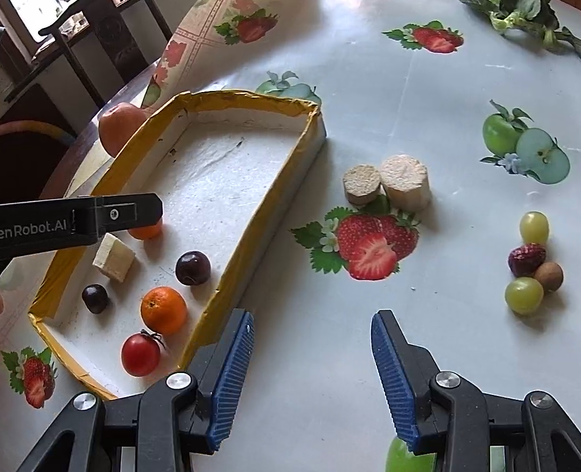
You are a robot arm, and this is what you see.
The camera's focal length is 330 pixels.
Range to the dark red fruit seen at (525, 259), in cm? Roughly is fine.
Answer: 18
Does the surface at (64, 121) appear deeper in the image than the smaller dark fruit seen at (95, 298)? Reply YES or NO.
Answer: YES
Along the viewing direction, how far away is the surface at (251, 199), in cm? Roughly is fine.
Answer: 29
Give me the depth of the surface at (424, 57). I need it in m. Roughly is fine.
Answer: 0.30
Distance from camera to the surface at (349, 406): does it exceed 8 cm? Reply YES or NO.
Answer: YES
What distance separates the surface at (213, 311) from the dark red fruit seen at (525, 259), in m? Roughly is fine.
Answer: 0.21
